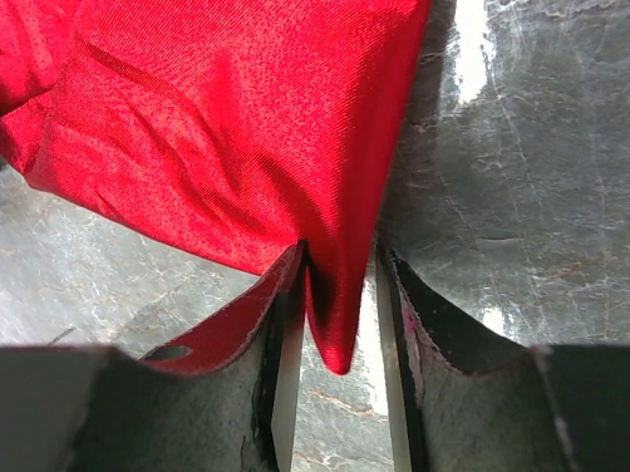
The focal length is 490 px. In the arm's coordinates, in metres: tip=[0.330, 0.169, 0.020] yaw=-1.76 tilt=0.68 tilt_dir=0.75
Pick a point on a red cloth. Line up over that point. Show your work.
Red cloth: pixel (195, 49)
Where the gripper would land: (341, 256)
Error right in the picture ≈ -0.053 m
Error up in the picture ≈ 0.056 m
Picture right, in the arm's axes = (cos(yaw), sin(yaw)) = (cos(-1.76), sin(-1.76)) = (-0.188, -0.982)
Picture up, in the arm's axes = (-sin(yaw), cos(yaw)) = (0.982, -0.188)
Move = error right * picture right + error up * picture up = -0.053 * (-0.188, -0.982) + 0.056 * (0.982, -0.188) = (0.065, 0.042) m
Target = tip + move = (0.330, 0.169) + (0.065, 0.042) = (0.395, 0.211) m
Length of the move = sqrt(0.065^2 + 0.042^2) = 0.077 m
Already lined up (within 0.02 m)? 0.077 >= 0.02, so no
